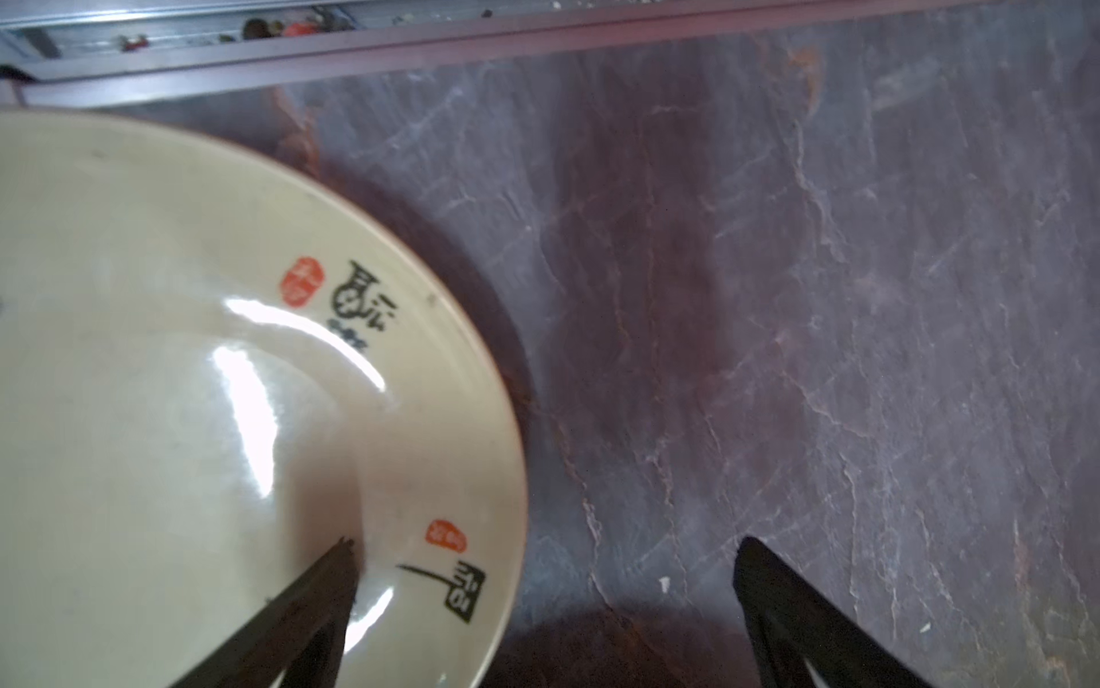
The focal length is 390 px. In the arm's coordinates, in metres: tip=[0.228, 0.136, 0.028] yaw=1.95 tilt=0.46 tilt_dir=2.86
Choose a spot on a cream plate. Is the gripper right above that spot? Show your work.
Cream plate: at (254, 399)
Spot straight below the gripper: (526, 515)
Error right in the picture ≈ -0.066 m
Error up in the picture ≈ 0.038 m
Picture right, in the arm's axes = (cos(yaw), sin(yaw)) = (cos(1.95), sin(1.95)) = (-0.370, 0.929)
Picture up, in the arm's axes = (-sin(yaw), cos(yaw)) = (-0.929, -0.370)
Move = error right · picture right + error up · picture up = -0.066 · (-0.370, 0.929) + 0.038 · (-0.929, -0.370) = (-0.011, -0.075) m
Goal = tip + move = (0.228, 0.136) + (-0.011, -0.075) = (0.217, 0.061) m
Length of the move = √((-0.011)² + (-0.075)²) = 0.076 m
Lined up (within 0.02 m)? 0.076 ≥ 0.02, so no
